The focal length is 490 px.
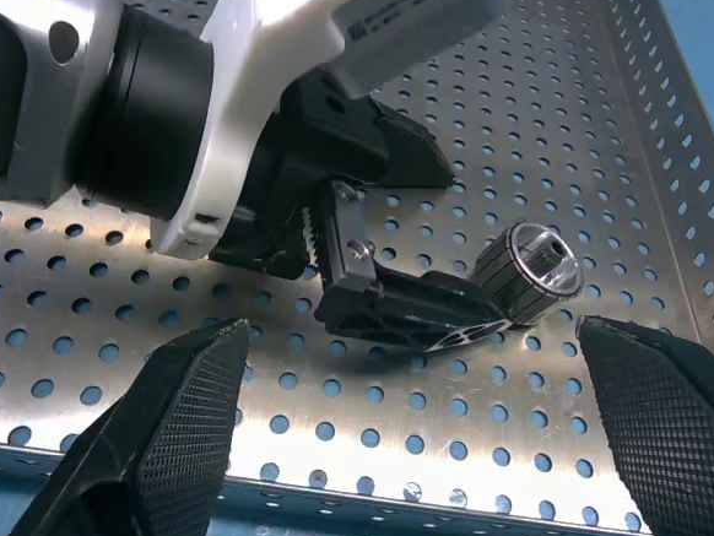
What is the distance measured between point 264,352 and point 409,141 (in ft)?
0.345

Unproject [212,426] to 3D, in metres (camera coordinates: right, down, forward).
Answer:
(-0.024, 0.026, 0.080)

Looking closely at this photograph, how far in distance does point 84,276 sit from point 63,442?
0.059 metres

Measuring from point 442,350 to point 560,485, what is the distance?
62 mm

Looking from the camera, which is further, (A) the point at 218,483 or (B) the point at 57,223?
(B) the point at 57,223

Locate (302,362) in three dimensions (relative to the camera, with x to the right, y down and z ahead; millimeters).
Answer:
(-20, 34, 176)

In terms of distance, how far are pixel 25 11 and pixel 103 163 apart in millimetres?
36

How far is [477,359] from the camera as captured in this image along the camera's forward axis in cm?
19.0

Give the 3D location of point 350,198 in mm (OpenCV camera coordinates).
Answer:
(-2, -20, 140)

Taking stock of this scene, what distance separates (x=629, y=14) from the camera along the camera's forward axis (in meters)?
0.316

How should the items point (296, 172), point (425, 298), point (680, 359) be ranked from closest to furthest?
point (680, 359), point (296, 172), point (425, 298)

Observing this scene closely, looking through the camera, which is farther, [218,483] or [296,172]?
[296,172]

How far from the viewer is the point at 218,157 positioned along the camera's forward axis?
0.360ft

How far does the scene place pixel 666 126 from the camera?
26.7 cm

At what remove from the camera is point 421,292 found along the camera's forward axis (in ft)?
0.508

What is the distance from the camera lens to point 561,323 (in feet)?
0.681

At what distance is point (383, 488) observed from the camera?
0.156m

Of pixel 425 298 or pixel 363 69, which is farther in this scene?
pixel 425 298

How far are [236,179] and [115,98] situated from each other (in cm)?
3.1

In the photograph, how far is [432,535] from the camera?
150mm

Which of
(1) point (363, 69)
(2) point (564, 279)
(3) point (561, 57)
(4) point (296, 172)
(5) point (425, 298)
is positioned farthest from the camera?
(3) point (561, 57)

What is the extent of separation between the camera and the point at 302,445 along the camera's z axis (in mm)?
160
